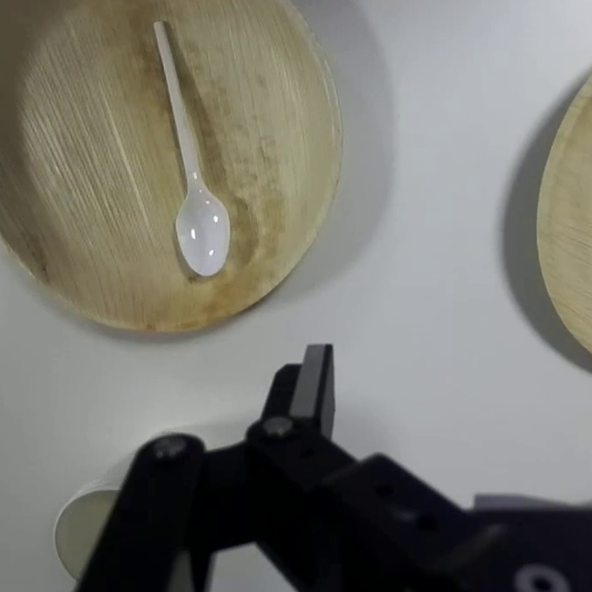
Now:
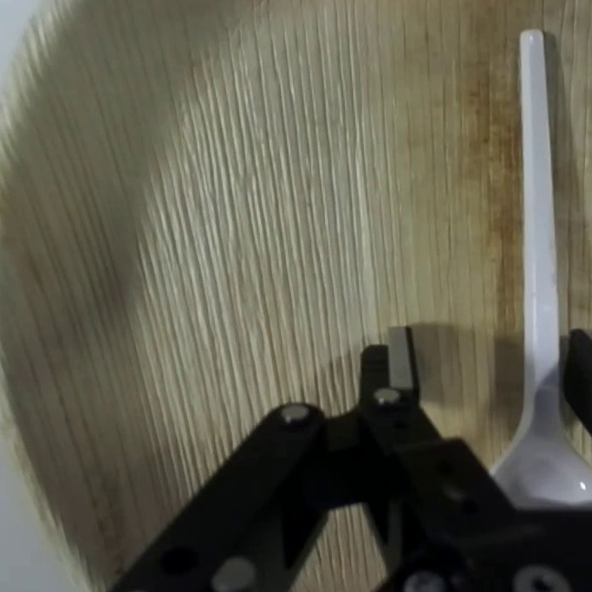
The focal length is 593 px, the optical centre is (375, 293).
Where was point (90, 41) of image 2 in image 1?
out of view
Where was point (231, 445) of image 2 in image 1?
[81, 218]
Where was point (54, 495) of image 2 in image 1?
[11, 243]
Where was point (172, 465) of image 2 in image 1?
[59, 230]
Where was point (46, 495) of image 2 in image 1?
[8, 243]
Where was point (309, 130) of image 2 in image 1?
[77, 78]
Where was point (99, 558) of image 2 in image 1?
[35, 266]
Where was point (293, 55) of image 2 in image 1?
[62, 47]
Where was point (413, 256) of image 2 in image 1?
[133, 125]
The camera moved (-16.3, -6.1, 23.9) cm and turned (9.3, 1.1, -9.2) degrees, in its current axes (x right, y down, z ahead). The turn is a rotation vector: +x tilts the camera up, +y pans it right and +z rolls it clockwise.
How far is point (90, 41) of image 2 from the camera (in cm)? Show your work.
Same point in image 1: out of view, so can't triangulate
Depth ≈ 14.7 cm
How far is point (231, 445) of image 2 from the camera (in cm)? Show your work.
Same point in image 1: (81, 218)
Lens distortion: small
Without the rotation = (81, 218) rotated by (-9.3, -1.1, 9.2) degrees = (79, 267)
Shift in y = 267 - 445 = -178 px
Pixels from centre = 267 - 293 = -26 px
Depth = (focal length * move down - pixels from centre * move ahead) / shift = (593 * (-6.1) - (-26) * 23.9) / (-178) = (-3617.3 - (-621.4)) / (-178) = -2995.9 / (-178) = 16.8 cm
